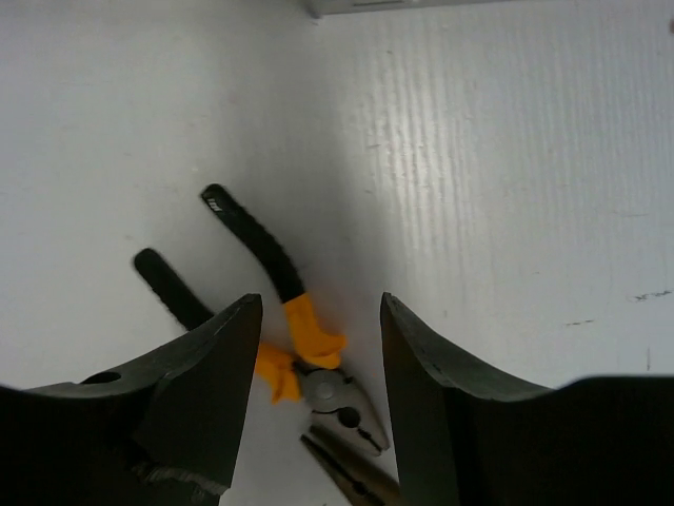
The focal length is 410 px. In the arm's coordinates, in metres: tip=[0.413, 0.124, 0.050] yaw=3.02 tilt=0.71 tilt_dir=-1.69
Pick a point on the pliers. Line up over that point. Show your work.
Pliers: pixel (342, 410)
Where the gripper would land: (323, 282)
Gap right in the image ~ 0.009 m
Gap up in the image ~ -0.058 m
Image right, in the arm's axes = (cos(yaw), sin(yaw)) = (cos(3.02), sin(3.02)) = (-0.993, 0.121)
Image up, in the arm's axes = (-sin(yaw), cos(yaw)) = (-0.121, -0.993)
Move = gap right * image right + gap up * image up = 0.009 * (-0.993, 0.121) + (-0.058) * (-0.121, -0.993) = (-0.002, 0.059) m
New position = tip + move = (0.413, 0.124) + (-0.002, 0.059) = (0.411, 0.183) m
Length of the move = sqrt((-0.002)**2 + 0.059**2) = 0.059 m
Lined up before the move (within 0.02 m)? 0.059 >= 0.02, so no
